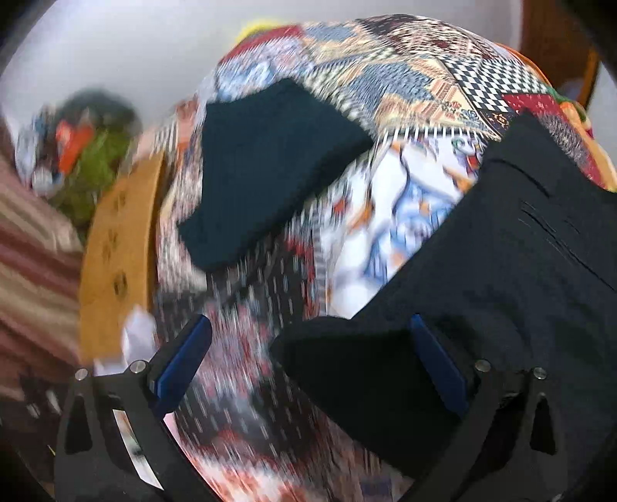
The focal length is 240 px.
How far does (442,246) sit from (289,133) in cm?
22.9

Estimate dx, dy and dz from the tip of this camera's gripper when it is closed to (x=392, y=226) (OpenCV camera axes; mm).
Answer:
(52, -49, 11)

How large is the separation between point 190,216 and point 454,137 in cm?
31.5

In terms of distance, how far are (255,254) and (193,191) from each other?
175mm

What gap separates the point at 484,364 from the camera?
5.9cm

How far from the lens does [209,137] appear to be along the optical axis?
340 millimetres

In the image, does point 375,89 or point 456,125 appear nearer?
point 456,125

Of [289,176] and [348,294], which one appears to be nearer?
[348,294]

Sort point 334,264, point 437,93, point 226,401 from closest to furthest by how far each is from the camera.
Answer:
point 334,264 → point 226,401 → point 437,93

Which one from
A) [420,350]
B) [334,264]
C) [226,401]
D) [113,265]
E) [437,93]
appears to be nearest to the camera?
[420,350]

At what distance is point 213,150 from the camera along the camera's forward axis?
1.072 feet

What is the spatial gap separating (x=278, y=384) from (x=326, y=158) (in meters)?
0.21

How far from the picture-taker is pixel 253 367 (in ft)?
0.67

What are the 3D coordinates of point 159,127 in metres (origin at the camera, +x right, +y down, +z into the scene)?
(-0.532, -0.433, 0.637)

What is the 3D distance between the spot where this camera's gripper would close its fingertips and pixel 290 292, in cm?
8.9

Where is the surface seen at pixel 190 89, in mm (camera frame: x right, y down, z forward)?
(-672, -901, 992)

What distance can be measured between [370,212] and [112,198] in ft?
2.28

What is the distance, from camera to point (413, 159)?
0.17m

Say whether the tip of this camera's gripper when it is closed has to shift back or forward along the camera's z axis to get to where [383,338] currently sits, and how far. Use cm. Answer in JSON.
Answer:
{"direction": "back", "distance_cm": 2.8}

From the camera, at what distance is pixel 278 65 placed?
388 millimetres

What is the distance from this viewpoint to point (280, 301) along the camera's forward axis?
224 mm

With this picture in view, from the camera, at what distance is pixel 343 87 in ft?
0.92

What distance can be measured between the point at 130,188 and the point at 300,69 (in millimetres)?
498

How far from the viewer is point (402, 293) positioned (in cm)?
11.6

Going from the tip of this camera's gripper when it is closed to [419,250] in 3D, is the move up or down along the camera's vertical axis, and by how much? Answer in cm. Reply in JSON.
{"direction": "up", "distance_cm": 3.4}

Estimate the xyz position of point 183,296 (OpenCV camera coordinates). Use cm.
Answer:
(-14.9, 5.6, 24.9)

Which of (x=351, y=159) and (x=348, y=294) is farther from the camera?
(x=351, y=159)
